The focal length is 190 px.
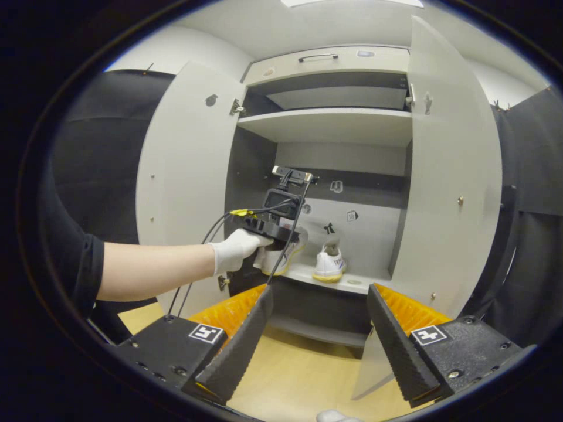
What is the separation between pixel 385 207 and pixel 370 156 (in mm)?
209

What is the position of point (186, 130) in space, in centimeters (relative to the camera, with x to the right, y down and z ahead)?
(-23.7, -21.2, 36.4)

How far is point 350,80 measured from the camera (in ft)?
1.231

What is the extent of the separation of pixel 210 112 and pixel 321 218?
21.26 inches

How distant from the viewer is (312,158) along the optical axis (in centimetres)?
66.6

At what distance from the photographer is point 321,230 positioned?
0.671m

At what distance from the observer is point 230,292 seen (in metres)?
0.579

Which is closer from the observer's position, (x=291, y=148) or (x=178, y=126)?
(x=178, y=126)

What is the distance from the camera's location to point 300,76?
39.8cm

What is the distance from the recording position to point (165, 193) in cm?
36.0

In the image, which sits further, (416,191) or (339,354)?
(339,354)

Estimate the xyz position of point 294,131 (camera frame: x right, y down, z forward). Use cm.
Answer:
(3.0, -28.7, 54.9)

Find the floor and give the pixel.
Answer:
[306, 381]

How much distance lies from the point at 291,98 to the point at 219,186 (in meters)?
0.431

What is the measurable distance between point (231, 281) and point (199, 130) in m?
0.522

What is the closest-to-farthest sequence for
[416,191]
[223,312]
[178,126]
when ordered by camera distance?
[223,312]
[416,191]
[178,126]

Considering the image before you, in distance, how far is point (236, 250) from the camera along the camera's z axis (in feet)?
0.984

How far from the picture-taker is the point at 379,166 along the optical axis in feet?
1.803
